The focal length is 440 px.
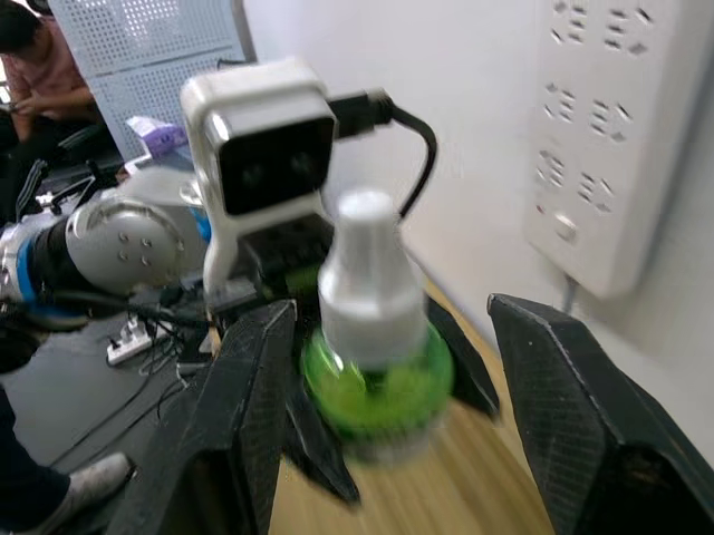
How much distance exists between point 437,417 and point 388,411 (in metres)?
0.017

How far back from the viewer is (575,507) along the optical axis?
6.7 centimetres

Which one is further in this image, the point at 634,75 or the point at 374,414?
the point at 634,75

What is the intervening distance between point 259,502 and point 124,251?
0.219 m

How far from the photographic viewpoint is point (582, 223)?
0.255m

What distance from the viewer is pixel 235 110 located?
0.474 feet

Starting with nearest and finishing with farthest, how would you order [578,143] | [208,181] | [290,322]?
[290,322] → [208,181] → [578,143]

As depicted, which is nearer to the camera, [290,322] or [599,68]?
[290,322]

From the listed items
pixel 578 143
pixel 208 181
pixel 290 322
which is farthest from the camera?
pixel 578 143

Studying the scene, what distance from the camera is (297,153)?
156 mm

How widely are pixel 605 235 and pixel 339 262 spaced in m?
0.197

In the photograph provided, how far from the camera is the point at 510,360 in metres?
0.096

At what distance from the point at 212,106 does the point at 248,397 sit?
0.111 meters

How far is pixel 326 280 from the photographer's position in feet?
0.377

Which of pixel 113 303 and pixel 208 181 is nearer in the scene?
pixel 208 181

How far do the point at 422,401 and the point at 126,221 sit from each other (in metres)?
0.199

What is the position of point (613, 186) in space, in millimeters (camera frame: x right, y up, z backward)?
(134, 41, -224)

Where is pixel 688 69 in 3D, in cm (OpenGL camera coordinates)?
(13.8, 8.1, -17.7)

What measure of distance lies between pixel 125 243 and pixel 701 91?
292 mm

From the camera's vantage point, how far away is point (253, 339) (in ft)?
0.257

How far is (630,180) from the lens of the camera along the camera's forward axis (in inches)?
8.39

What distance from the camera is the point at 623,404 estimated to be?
6.2cm

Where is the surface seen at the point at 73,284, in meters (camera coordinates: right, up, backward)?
(-0.170, -0.012, -0.260)
